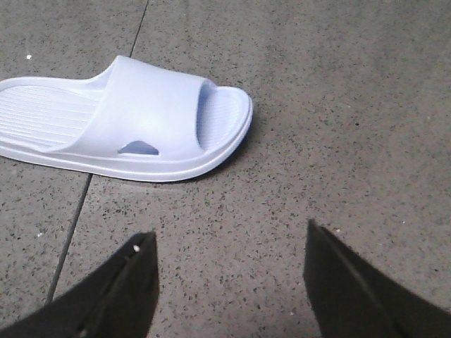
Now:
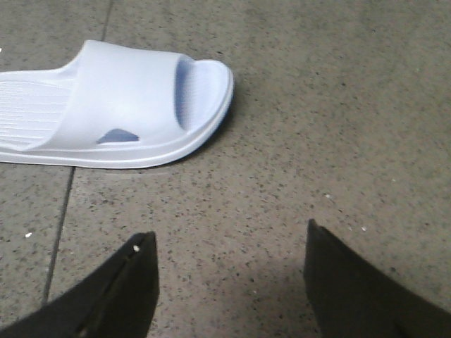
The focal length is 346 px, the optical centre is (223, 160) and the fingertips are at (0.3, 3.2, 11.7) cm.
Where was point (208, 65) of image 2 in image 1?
[229, 92]
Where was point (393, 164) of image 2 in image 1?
[404, 206]
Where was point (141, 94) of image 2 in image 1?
[166, 111]
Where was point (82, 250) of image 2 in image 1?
[90, 256]
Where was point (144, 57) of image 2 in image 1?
[170, 77]
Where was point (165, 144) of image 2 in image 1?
[182, 161]
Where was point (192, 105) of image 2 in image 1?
[212, 127]
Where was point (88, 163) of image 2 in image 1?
[106, 171]
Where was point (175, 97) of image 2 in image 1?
[196, 118]
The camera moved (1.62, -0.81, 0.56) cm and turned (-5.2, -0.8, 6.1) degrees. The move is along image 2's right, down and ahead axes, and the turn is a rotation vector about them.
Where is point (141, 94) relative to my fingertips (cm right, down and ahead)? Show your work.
In image 1: (166, 111)
Lens distortion: small
Corrected for the turn = (166, 111) rotated by (5.2, 0.8, -6.1) degrees = (163, 85)
Disparity in x = 163 − 141 = 22 px
Pixels from centre = 163 − 223 = -60 px
Depth = (focal length × move right − pixels from centre × move ahead) / disparity = (346 × 1.62 − (-60) × 0.56) / 22 = (560.52 − (-33.6)) / 22 = 594.12 / 22 = 27.0 cm
Right of the camera = (x − centre x) × depth / focal length = (141 − 223) × 27.0 / 346 = -6.4 cm
Down from the camera = (y − centre y) × depth / focal length = (94 − 160) × 27.0 / 346 = -5.2 cm
Offset = (right, down, depth) − fingertips = (-6.4, -5.2, 27.0) − (0.3, 3.2, 11.7) = (-6.7, -8.4, 15.3) cm
Between the fingers? no
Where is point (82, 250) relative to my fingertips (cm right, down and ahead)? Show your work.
In image 1: (90, 256)
Lens distortion: small
Corrected for the turn = (90, 256) rotated by (5.2, 0.8, -6.1) degrees = (107, 235)
Disparity in x = 107 − 82 = 25 px
Pixels from centre = 107 − 223 = -116 px
Depth = (focal length × move right − pixels from centre × move ahead) / disparity = (346 × 1.62 − (-116) × 0.56) / 25 = (560.52 − (-64.96)) / 25 = 625.48 / 25 = 25.0 cm
Right of the camera = (x − centre x) × depth / focal length = (82 − 223) × 25.0 / 346 = -10.2 cm
Down from the camera = (y − centre y) × depth / focal length = (250 − 160) × 25.0 / 346 = 6.5 cm
Offset = (right, down, depth) − fingertips = (-10.2, 6.5, 25.0) − (0.3, 3.2, 11.7) = (-10.5, 3.3, 13.3) cm
Between the fingers? no
